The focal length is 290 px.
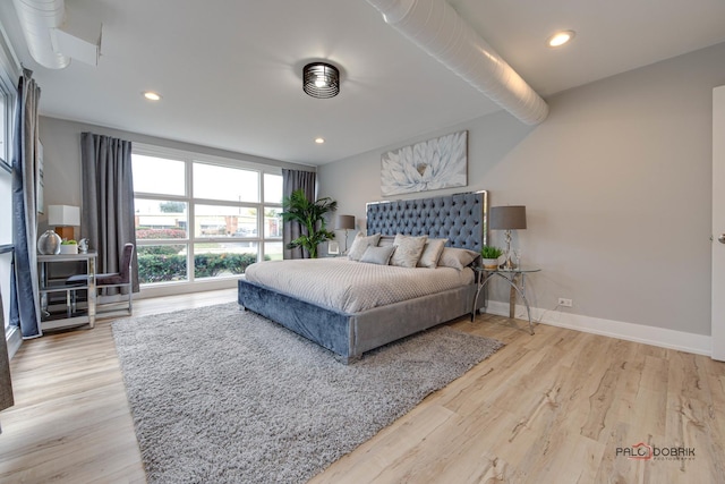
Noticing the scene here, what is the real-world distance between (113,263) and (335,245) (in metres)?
3.50

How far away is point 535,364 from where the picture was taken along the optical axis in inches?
87.8

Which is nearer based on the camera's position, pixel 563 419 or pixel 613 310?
pixel 563 419

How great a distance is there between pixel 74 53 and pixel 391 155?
376cm

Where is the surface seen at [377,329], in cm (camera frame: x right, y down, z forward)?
(12, 71, 234)

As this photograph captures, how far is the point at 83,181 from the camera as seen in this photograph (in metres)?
3.98

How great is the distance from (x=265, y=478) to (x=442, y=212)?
3.56m

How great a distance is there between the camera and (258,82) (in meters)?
2.89

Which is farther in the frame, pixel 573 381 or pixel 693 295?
pixel 693 295

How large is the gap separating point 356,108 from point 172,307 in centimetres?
362

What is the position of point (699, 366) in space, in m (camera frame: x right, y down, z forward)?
(2.56, 0.95, 2.17)

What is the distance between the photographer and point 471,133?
3.81 meters

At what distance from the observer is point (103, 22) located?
2061 mm

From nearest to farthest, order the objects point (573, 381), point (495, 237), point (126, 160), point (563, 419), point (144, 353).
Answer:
point (563, 419) < point (573, 381) < point (144, 353) < point (495, 237) < point (126, 160)

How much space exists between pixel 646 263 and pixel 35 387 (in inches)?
194

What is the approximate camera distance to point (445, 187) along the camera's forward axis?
410 centimetres

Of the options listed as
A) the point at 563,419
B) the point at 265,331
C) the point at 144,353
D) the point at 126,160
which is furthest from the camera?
the point at 126,160

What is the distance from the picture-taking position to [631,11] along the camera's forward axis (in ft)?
6.47

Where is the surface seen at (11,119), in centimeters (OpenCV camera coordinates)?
(-337, -118, 275)

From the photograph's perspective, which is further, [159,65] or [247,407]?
[159,65]

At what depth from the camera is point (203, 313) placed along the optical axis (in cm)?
358

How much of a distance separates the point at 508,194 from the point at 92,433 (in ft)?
13.4

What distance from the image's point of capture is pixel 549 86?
2996 mm
